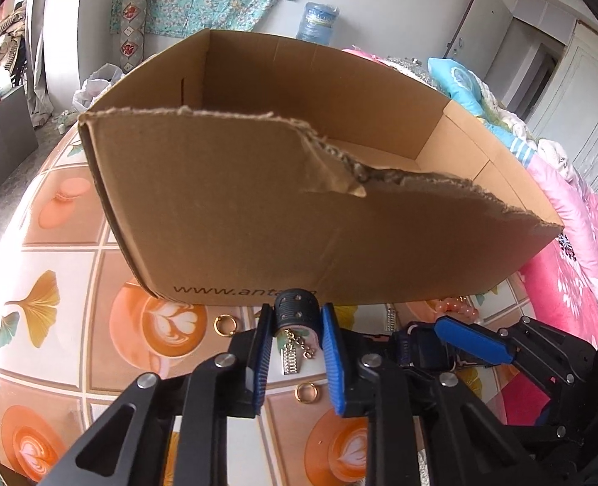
Q: From where this photo was taken, how far away is the surface at x=278, y=251 (mm)?
A: I'd say 96 mm.
Q: From where this photo was taken, how far away is the surface at x=300, y=53 (mm)?
A: I'd say 210 mm.
Q: From where this photo was taken, how far away is the surface at x=162, y=61 (mm)?
A: I'd say 86 mm.
